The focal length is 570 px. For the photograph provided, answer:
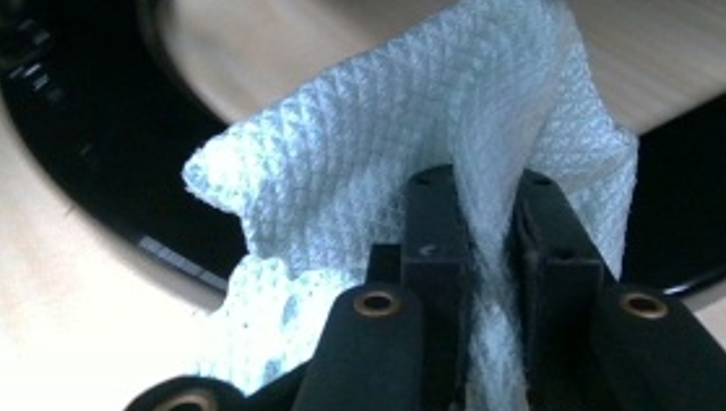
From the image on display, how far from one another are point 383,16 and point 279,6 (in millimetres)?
36

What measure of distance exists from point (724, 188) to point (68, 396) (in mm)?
146

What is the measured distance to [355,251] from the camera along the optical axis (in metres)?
0.098

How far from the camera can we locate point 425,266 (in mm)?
71

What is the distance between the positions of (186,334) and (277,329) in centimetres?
2.7

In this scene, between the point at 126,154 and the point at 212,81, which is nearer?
the point at 126,154

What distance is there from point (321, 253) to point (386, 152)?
2.1cm

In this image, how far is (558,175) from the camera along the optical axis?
96 millimetres

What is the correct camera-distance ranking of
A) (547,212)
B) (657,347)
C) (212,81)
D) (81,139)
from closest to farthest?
1. (657,347)
2. (547,212)
3. (81,139)
4. (212,81)

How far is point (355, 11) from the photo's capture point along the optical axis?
18.6 cm

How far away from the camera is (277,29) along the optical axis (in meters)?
0.184

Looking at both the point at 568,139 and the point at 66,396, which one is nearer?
the point at 568,139

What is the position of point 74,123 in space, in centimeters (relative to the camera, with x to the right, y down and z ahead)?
(-7.0, -2.0, 14.5)

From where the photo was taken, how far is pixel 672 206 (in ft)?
0.371

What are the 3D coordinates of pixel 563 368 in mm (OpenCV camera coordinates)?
(26, 21, 72)

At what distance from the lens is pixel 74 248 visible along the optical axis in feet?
0.471

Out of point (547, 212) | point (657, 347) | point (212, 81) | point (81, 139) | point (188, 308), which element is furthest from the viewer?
point (212, 81)

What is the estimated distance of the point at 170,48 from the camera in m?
0.184

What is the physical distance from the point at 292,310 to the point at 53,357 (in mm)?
66

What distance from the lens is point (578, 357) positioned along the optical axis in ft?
0.235

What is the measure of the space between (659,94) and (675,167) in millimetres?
40

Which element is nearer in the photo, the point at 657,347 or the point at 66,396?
the point at 657,347

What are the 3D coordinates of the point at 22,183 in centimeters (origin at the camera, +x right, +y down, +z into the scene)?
(-8.9, -0.6, 15.9)
